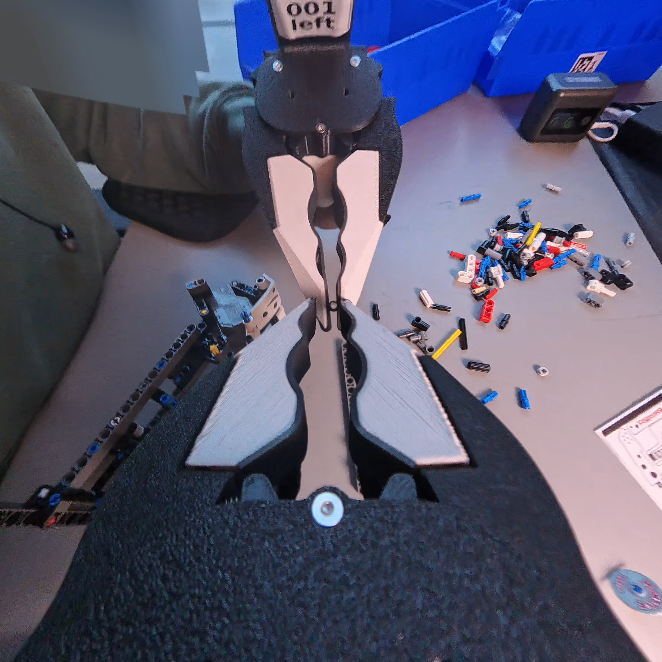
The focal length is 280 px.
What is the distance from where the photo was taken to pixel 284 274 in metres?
0.29

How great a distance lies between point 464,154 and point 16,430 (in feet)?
1.78

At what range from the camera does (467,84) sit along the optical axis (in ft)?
1.38

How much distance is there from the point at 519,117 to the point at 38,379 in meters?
0.64

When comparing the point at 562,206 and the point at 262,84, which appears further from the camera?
the point at 562,206

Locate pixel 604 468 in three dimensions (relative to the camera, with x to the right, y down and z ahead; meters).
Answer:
(0.205, 0.103, 0.208)

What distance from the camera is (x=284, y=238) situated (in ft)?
0.51

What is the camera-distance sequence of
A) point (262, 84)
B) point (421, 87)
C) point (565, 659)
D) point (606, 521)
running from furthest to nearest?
point (421, 87) > point (606, 521) > point (262, 84) > point (565, 659)

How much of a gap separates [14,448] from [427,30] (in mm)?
552

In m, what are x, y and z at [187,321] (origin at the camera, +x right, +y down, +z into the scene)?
(-0.138, -0.009, 0.267)

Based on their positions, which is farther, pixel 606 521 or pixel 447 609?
pixel 606 521

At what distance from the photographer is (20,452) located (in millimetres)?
218

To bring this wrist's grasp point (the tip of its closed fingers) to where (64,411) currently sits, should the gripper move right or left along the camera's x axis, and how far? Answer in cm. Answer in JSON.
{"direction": "left", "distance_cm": 22.2}

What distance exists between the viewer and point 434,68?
350mm

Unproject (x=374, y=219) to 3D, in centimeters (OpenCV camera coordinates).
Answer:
(2.5, -6.3, 15.7)

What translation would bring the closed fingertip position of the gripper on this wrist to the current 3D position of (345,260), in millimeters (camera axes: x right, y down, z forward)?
(8, -26, 4)

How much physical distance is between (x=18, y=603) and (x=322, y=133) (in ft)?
1.14

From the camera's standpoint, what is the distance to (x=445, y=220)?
1.047ft

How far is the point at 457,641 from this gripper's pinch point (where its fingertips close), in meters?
0.13

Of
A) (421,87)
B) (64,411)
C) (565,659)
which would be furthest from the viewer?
(421,87)

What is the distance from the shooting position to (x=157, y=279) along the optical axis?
0.948 feet

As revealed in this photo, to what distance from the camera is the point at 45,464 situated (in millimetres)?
214

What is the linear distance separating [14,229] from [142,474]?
25.9 cm

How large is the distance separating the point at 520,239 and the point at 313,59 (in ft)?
0.85

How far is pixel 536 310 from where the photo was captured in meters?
0.27

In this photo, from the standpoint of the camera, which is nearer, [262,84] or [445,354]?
[262,84]

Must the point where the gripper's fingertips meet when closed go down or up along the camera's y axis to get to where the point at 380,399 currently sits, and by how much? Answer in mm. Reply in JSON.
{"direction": "down", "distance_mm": 34}
